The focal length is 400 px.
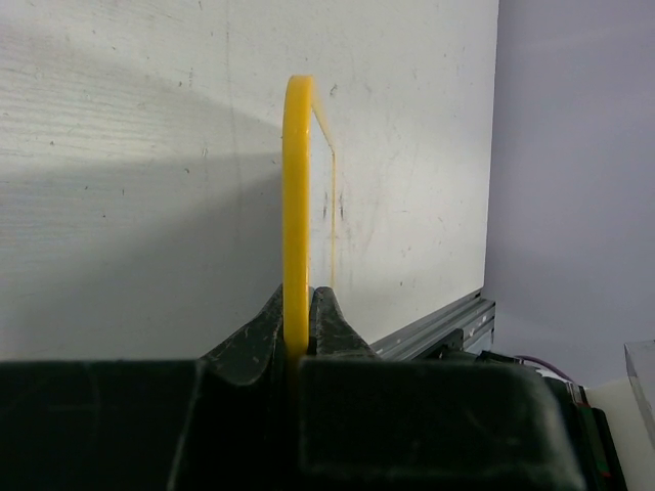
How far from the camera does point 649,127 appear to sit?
0.660 m

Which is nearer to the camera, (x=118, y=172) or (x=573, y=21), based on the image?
(x=118, y=172)

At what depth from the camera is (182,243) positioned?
10.71 inches

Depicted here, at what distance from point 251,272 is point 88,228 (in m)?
0.128

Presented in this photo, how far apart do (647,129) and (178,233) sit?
0.775 m

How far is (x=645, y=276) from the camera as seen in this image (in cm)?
68.4

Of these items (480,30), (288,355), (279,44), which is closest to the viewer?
(288,355)

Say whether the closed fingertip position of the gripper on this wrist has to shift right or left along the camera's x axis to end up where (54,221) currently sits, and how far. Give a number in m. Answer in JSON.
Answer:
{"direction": "left", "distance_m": 0.135}

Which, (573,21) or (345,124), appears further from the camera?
(573,21)

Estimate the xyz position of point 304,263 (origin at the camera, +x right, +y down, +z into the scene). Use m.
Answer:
(-0.003, 0.003, 0.087)

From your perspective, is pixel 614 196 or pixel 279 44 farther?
pixel 614 196

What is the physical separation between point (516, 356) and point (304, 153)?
88.2 centimetres

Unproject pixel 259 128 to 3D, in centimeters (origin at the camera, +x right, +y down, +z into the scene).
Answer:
(-4.7, -9.5, 31.5)

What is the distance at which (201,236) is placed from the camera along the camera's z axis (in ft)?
0.927

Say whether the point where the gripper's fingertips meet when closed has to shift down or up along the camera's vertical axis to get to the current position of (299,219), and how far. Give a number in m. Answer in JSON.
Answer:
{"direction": "up", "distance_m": 0.023}

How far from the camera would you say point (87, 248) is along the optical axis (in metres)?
0.225

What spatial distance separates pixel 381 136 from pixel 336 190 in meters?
0.105

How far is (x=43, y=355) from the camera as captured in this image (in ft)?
0.698

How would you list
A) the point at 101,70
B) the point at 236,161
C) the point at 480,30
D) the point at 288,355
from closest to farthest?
the point at 288,355 → the point at 101,70 → the point at 236,161 → the point at 480,30

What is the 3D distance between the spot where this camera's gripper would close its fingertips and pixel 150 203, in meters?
0.151

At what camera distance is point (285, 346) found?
3.60 inches

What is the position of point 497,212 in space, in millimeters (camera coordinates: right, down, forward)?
(362, -75, 813)

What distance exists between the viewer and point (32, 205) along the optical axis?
0.202m

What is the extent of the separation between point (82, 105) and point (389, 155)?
334 millimetres

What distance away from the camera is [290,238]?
8.5cm

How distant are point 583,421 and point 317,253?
240 millimetres

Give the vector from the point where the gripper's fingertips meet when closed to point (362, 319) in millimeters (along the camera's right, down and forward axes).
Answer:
(55, 64, 313)
